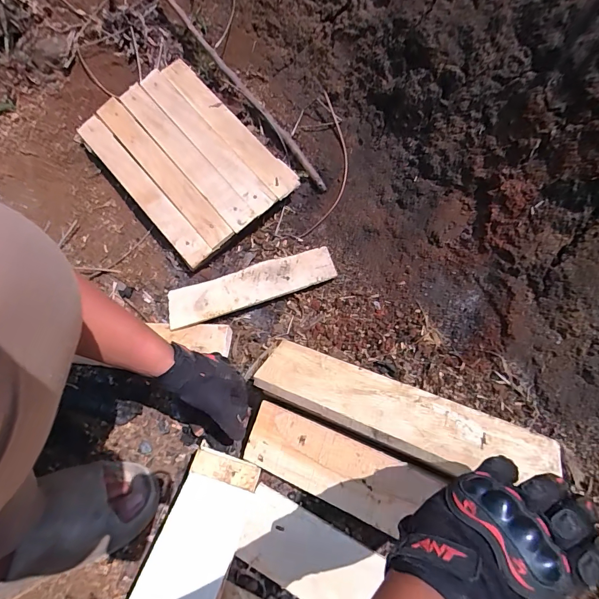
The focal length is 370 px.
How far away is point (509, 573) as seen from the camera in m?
0.256

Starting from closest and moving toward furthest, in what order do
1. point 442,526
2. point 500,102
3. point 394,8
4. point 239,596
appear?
point 442,526 < point 239,596 < point 500,102 < point 394,8

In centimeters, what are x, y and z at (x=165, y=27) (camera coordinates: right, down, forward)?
(-32.4, -65.8, 90.0)

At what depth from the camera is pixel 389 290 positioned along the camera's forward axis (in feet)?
2.150

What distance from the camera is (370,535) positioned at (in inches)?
19.71

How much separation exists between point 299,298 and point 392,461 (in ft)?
1.045

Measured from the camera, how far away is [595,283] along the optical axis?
20.12 inches

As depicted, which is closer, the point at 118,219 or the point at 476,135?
the point at 476,135

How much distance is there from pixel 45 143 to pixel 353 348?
2.700ft

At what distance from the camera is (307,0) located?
79.5 cm

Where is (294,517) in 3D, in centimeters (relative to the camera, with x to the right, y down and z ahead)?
(-0.7, 29.6, 50.7)

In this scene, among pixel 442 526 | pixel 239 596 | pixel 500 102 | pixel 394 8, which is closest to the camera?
pixel 442 526

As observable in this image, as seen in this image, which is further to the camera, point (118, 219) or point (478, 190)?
point (118, 219)

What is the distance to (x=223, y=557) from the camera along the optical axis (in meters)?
0.443

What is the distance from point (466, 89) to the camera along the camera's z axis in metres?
0.597

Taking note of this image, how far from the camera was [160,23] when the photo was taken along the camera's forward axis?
0.909 metres

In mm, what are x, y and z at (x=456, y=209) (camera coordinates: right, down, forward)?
(261, -150, 623)

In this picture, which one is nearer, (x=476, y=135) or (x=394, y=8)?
(x=476, y=135)

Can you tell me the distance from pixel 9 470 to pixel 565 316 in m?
0.653

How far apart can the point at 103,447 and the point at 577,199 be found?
80.0 centimetres

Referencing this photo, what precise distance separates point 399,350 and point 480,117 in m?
0.388

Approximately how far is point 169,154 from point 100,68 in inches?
13.32

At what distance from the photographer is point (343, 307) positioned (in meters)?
0.667
